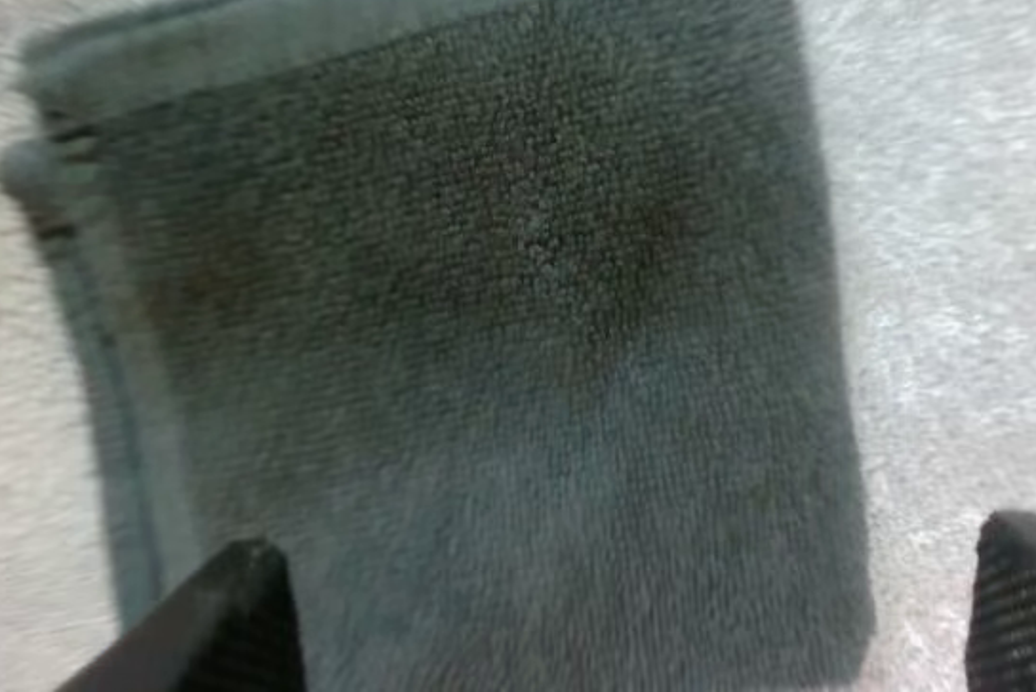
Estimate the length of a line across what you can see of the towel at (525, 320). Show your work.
Physical span ≈ 14.9 cm
Edges: (90, 396), (832, 267)
Span in the image = √((832 - 90)² + (396 - 267)²) = 753 px
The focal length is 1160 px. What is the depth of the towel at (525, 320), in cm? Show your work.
Distance = focal length · physical span / span in the image = 1160 · 14.9 / 753 = 23.0 cm
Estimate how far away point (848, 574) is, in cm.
24.1
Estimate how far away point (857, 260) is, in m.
0.23
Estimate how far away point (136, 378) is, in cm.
22.8
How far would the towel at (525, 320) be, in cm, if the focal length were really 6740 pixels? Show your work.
Distance = focal length · physical span / span in the image = 6740 · 14.9 / 753 = 133.4 cm
